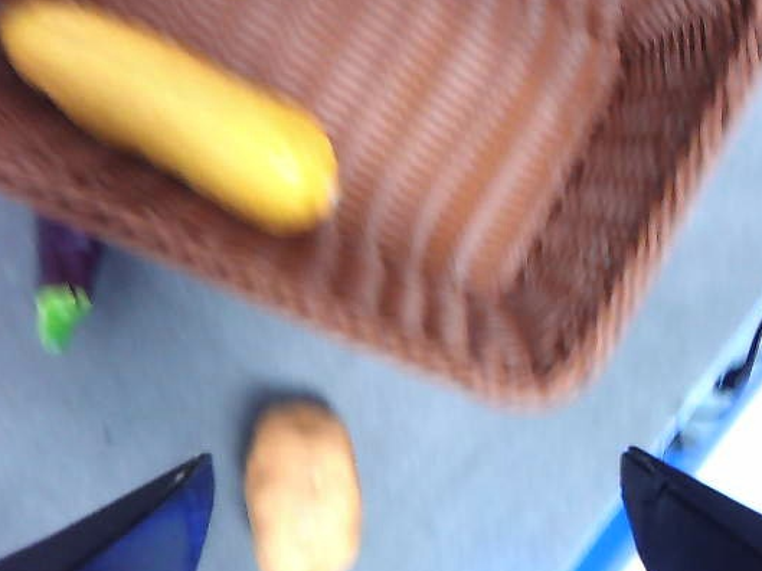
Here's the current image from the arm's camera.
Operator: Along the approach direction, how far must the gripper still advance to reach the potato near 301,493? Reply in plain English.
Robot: 15.1 cm along the approach axis.
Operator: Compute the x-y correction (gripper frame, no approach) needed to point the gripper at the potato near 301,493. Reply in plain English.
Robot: You'd move 5.5 cm left and 10.6 cm down.
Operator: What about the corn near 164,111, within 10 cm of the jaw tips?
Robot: no
